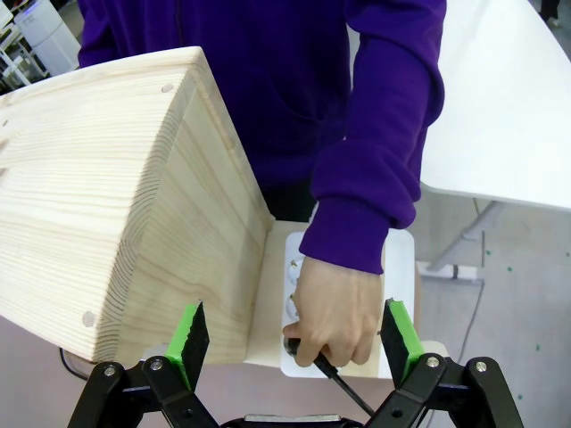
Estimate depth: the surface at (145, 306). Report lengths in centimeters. I'd estimate 16.8 centimeters.
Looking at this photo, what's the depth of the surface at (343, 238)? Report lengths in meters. The camera is 0.277 meters from the surface at (343, 238).
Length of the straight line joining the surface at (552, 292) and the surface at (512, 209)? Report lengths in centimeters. Approximately 47.5 centimeters.
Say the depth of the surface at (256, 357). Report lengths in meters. Maybe 0.383 meters.
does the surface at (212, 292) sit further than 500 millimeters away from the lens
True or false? false
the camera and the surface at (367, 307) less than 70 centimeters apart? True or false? true
